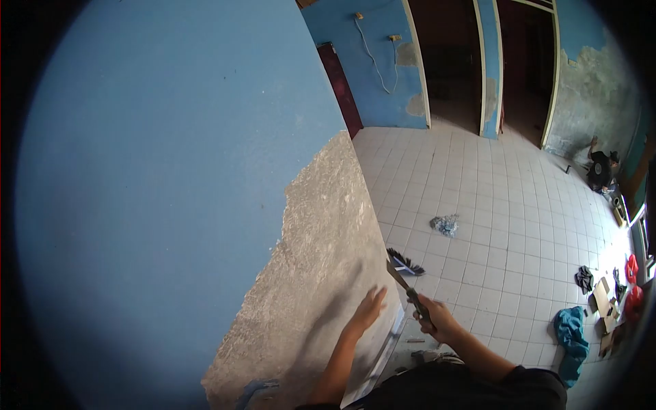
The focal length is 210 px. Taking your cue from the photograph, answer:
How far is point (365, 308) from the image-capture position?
1.248ft

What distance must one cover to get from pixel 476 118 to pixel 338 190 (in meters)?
3.205

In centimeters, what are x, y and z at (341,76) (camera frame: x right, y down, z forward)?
(3.4, -189.8, 263.0)

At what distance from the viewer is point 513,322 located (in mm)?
1094

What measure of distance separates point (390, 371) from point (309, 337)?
1065 mm

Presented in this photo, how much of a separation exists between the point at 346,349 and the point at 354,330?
0.147ft

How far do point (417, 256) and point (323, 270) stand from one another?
5.495 ft

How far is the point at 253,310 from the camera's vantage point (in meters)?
0.239

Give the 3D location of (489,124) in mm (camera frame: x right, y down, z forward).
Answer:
(2201, -1227, 2332)

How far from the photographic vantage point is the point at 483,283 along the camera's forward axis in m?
1.420

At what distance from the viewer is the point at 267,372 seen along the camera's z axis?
0.907 ft

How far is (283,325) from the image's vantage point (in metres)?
0.299

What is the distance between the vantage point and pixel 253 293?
9.38 inches

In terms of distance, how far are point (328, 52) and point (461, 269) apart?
3.006 metres

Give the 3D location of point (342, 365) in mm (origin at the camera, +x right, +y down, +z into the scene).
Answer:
(7, 308, 329)

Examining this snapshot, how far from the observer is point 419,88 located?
253.8 cm

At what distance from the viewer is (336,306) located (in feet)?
1.472
